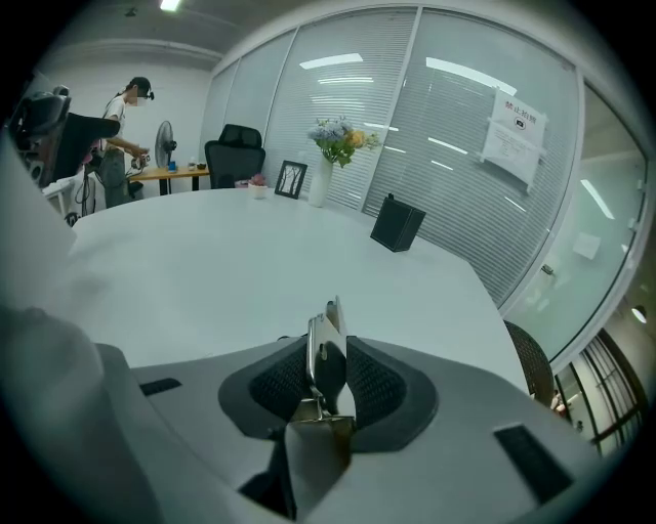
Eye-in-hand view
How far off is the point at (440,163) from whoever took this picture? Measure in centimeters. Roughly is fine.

About 62 cm.

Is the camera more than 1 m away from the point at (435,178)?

No

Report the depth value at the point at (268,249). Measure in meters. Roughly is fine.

The depth is 0.24 m.

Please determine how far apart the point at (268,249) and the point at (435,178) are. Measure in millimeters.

About 875 mm, straight-line.

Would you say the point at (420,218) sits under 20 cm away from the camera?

No

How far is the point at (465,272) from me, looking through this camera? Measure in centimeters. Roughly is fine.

About 41 cm from the camera.

